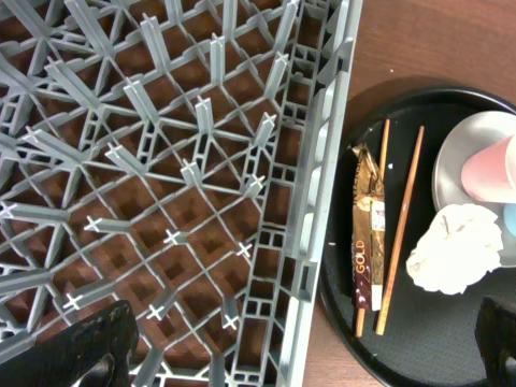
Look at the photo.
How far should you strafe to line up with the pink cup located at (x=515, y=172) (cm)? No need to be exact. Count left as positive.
-20

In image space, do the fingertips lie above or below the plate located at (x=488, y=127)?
below

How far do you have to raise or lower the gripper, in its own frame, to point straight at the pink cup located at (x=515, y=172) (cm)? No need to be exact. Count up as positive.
-6

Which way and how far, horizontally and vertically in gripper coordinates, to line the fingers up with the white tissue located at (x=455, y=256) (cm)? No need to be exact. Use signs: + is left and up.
(-15, -14)

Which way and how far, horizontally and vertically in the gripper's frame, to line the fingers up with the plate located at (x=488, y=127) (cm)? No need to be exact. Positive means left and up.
(-22, -4)

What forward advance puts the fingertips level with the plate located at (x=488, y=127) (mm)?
341

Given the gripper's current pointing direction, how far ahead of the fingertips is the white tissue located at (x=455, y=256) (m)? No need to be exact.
0.22

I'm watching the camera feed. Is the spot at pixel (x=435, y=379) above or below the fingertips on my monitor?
below

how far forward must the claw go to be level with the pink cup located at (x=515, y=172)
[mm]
242

